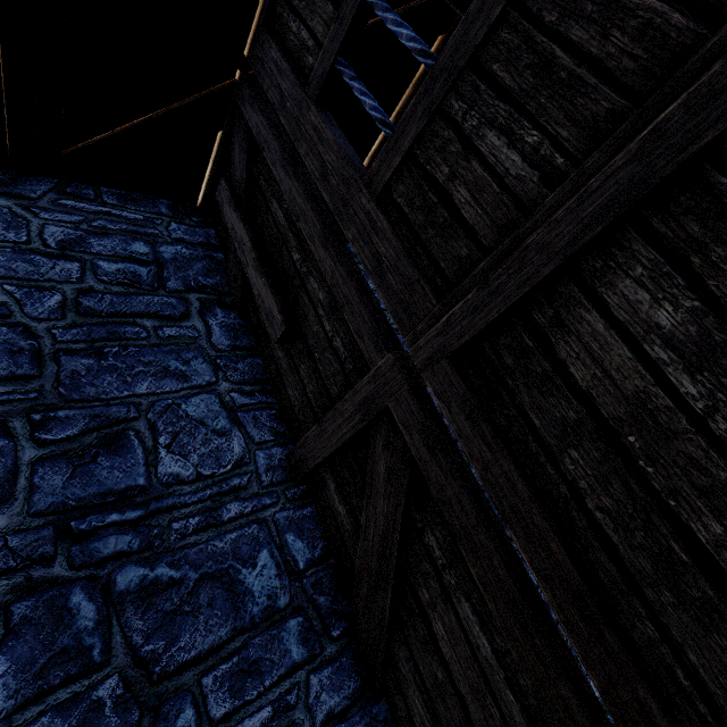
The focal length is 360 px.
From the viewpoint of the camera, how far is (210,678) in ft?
5.94

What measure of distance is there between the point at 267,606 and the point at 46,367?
1938 mm

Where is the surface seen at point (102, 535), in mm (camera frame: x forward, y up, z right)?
(1893, -896, -1357)

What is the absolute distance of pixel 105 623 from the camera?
1.72 meters

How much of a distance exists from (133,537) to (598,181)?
2630mm

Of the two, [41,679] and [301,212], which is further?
[301,212]

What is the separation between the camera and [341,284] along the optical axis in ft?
7.02

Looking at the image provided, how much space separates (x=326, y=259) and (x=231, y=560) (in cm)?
189

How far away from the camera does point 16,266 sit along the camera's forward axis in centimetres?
243

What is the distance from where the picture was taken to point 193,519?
2.16 meters

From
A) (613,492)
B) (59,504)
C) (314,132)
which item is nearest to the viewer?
(613,492)

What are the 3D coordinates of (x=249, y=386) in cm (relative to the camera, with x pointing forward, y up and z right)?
(290, -19, -91)

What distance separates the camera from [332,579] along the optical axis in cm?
240

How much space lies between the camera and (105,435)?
2154 millimetres

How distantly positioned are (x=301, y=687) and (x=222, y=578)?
0.73m

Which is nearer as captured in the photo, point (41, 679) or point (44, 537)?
point (41, 679)

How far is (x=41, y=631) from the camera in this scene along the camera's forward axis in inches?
62.9

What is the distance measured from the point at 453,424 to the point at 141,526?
1.79 meters

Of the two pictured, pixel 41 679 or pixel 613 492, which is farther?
pixel 41 679

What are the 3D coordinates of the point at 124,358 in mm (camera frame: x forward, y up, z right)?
(2477, 35, -1629)

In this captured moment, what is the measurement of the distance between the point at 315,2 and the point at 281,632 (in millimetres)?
3815

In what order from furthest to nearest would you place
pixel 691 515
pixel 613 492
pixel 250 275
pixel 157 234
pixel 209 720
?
pixel 157 234, pixel 250 275, pixel 209 720, pixel 613 492, pixel 691 515

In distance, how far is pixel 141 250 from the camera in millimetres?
3072
